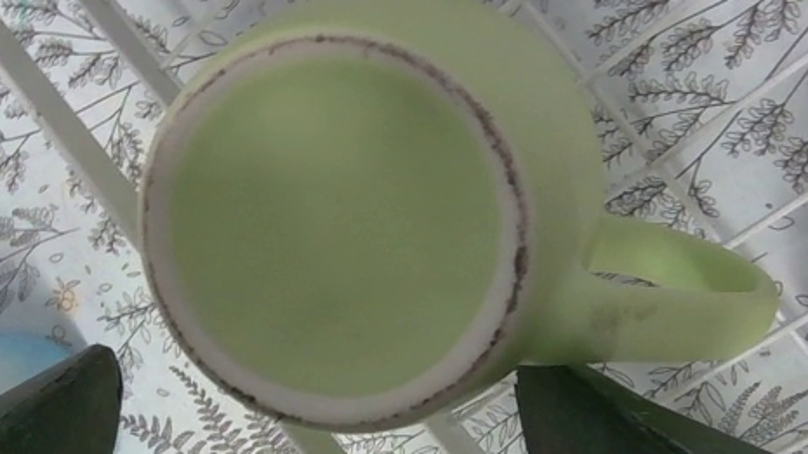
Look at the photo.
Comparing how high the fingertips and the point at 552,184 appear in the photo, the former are lower.
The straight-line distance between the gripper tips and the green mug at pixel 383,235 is 5.4 cm.
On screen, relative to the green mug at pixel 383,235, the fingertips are lower.
